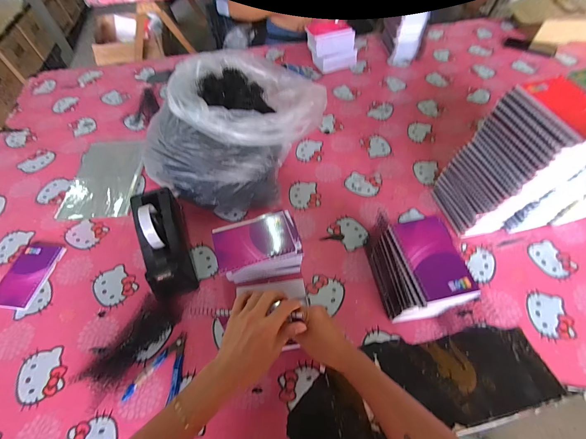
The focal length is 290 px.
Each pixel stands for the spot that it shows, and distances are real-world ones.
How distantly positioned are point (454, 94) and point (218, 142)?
801 millimetres

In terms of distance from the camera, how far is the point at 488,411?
447mm

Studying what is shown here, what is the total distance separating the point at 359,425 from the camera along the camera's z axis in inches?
17.31

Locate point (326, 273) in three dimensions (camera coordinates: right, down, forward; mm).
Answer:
(68, 109, 579)

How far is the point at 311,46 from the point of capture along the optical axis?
97.1 cm

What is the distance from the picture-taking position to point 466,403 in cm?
45.4

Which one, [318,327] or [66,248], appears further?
[66,248]

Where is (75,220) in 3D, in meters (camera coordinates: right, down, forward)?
(-0.506, 0.002, 0.671)

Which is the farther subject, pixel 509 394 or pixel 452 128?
pixel 452 128

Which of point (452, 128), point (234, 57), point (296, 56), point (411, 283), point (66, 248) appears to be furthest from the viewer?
point (296, 56)

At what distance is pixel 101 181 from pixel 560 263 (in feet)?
3.456

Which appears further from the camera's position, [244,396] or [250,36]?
[250,36]

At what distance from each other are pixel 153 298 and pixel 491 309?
2.053 ft

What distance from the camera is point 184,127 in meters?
0.563

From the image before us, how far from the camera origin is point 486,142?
0.507m

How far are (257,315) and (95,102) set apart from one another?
968mm

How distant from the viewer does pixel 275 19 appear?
108.3 centimetres

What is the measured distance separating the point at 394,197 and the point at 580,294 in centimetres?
39.1

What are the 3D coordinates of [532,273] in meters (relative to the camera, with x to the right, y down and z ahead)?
(0.482, 0.108, 0.578)

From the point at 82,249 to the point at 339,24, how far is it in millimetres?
992

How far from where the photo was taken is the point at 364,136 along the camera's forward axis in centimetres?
81.6

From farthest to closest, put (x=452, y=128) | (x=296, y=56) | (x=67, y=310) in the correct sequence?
1. (x=296, y=56)
2. (x=452, y=128)
3. (x=67, y=310)

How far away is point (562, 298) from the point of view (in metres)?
0.547
